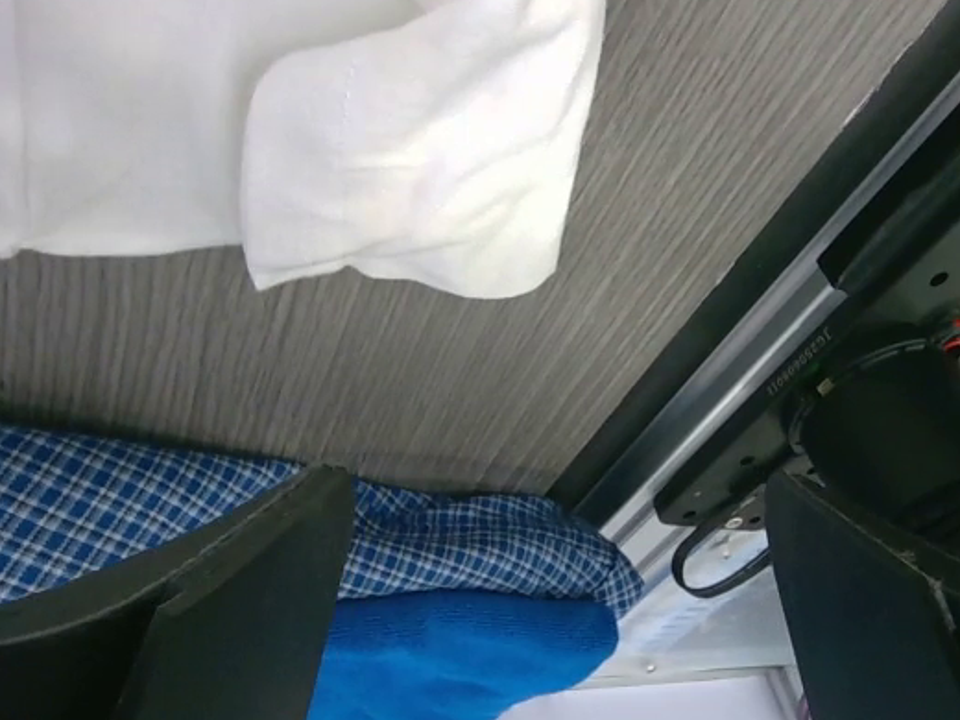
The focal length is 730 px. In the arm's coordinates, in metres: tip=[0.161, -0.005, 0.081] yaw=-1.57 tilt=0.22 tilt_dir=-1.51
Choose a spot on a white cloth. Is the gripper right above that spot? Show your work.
White cloth: at (327, 108)
Going straight down, the gripper lands at: (508, 289)
Gap right in the image ~ -0.032 m
Gap up in the image ~ 0.057 m
Image right, in the arm's axes = (cos(yaw), sin(yaw)) = (cos(-1.57), sin(-1.57)) = (0.001, -1.000)
Image up, in the arm's axes = (-sin(yaw), cos(yaw)) = (1.000, 0.001)
Move = gap right * image right + gap up * image up = -0.032 * (0.001, -1.000) + 0.057 * (1.000, 0.001) = (0.057, 0.032) m
Goal = tip + move = (0.161, -0.005) + (0.057, 0.032) = (0.218, 0.027) m
Distance to move = sqrt(0.057**2 + 0.032**2) = 0.065 m
Lined up (within 0.02 m)? 0.065 >= 0.02, so no
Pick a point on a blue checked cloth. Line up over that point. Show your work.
Blue checked cloth: at (74, 504)
Going straight down, the gripper lands at: (508, 289)
Gap right in the image ~ -0.120 m
Gap up in the image ~ -0.038 m
Image right, in the arm's axes = (cos(yaw), sin(yaw)) = (cos(-1.57), sin(-1.57)) = (0.001, -1.000)
Image up, in the arm's axes = (-sin(yaw), cos(yaw)) = (1.000, 0.001)
Move = gap right * image right + gap up * image up = -0.120 * (0.001, -1.000) + (-0.038) * (1.000, 0.001) = (-0.038, 0.120) m
Goal = tip + move = (0.161, -0.005) + (-0.038, 0.120) = (0.123, 0.115) m
Distance to move = sqrt((-0.038)**2 + 0.120**2) = 0.126 m
Lined up already (within 0.02 m)? 0.126 >= 0.02, so no
